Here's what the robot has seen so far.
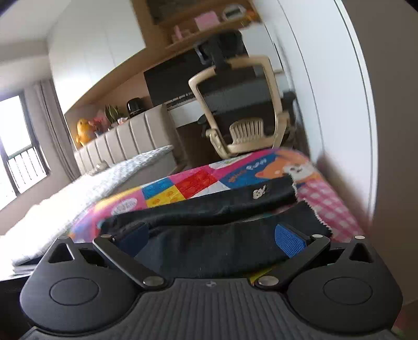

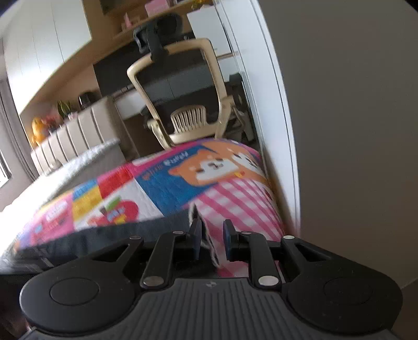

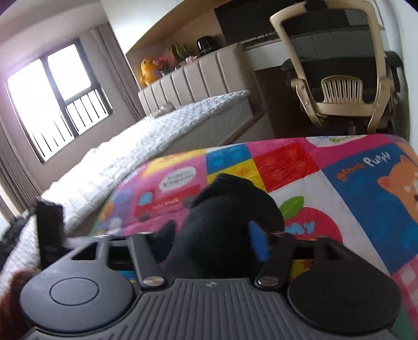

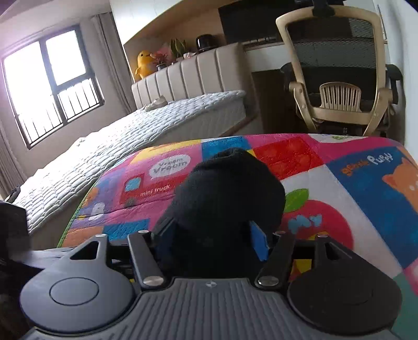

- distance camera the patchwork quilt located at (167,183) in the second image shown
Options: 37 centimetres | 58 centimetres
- 37 centimetres
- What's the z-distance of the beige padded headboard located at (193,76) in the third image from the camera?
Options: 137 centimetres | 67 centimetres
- 137 centimetres
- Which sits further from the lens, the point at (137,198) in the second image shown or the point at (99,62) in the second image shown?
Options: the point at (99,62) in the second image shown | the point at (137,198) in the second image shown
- the point at (99,62) in the second image shown
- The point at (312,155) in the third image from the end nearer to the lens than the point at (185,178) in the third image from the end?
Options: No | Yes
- Yes
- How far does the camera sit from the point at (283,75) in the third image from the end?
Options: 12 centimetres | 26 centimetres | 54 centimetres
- 12 centimetres
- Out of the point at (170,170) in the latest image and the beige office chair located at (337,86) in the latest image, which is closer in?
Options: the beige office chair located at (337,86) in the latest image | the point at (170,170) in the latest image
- the point at (170,170) in the latest image
